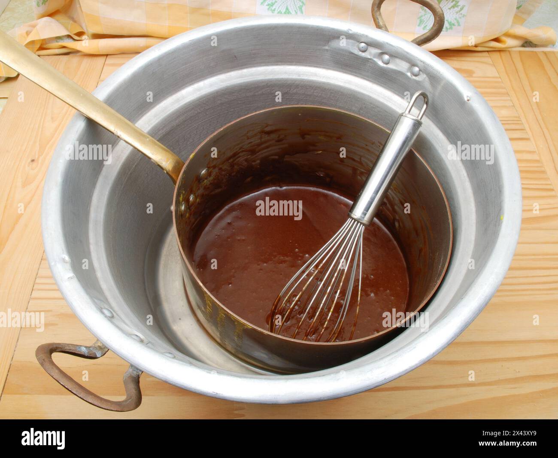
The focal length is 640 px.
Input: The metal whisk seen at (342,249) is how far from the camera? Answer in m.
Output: 0.518 m
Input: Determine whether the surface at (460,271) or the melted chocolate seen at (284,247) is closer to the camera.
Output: the surface at (460,271)
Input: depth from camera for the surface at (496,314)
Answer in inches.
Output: 20.8 in
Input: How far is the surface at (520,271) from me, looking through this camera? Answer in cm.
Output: 54.5 cm
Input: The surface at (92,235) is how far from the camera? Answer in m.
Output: 0.449 m
